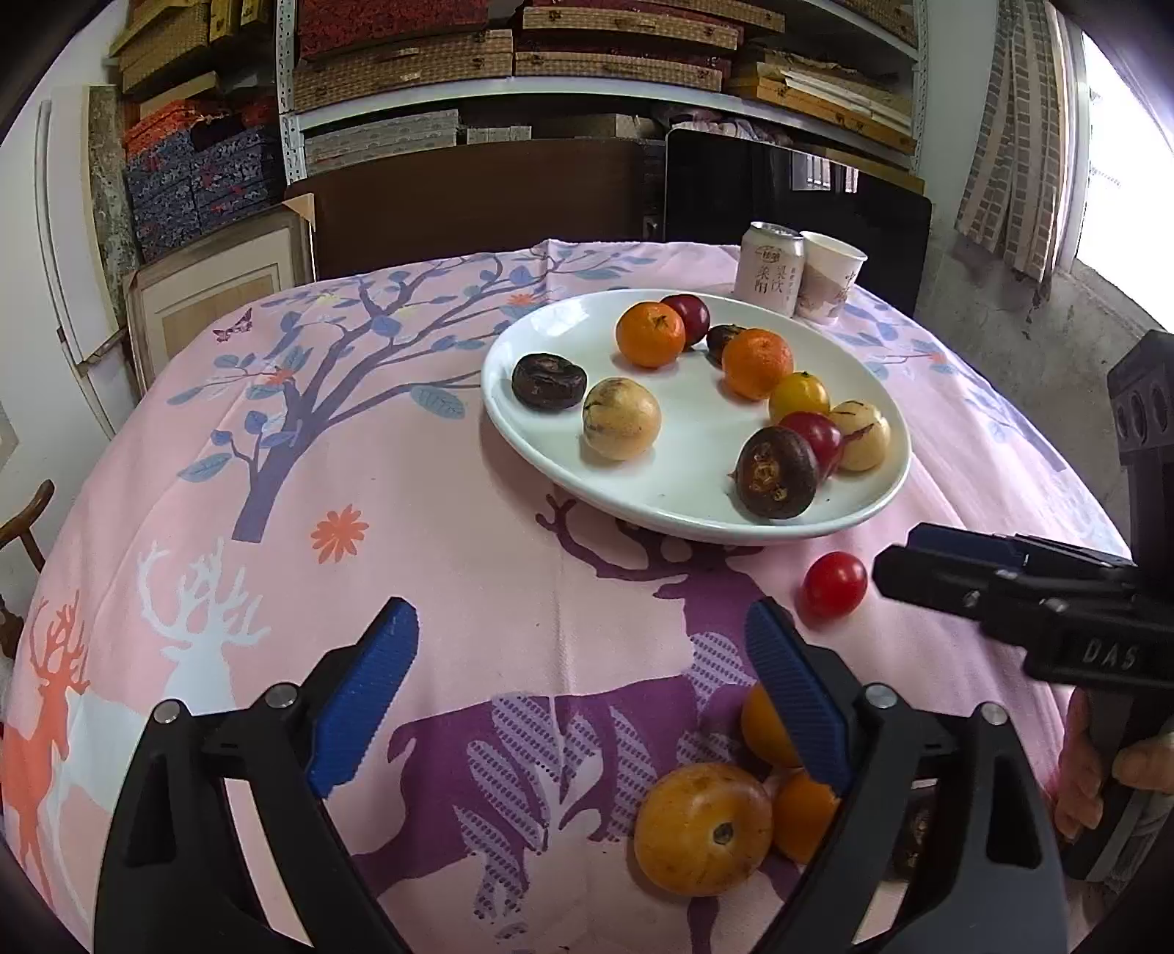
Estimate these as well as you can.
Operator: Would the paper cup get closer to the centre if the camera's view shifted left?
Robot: no
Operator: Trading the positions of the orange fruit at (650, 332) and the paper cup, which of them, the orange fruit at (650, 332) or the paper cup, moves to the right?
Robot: the orange fruit
